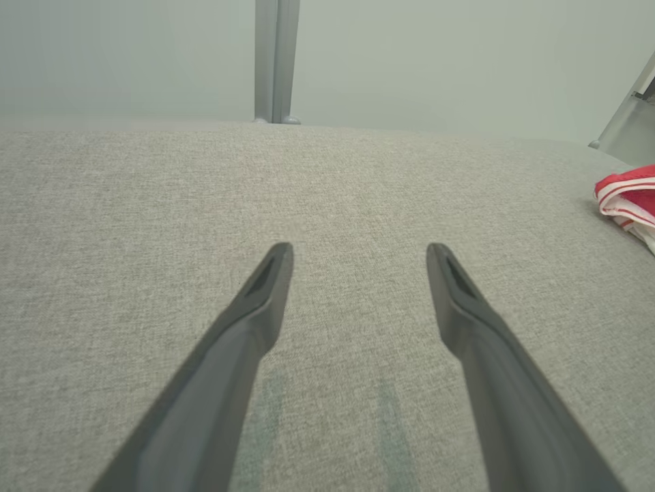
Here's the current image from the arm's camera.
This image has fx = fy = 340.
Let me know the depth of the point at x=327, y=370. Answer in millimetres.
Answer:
147
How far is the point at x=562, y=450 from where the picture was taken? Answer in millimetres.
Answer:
48
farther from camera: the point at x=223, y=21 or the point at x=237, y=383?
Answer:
point at x=223, y=21
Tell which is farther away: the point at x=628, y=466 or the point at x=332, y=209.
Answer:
point at x=332, y=209
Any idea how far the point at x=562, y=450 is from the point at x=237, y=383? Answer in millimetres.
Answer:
61
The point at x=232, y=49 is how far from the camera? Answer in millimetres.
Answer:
552
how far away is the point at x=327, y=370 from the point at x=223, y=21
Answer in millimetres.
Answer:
583
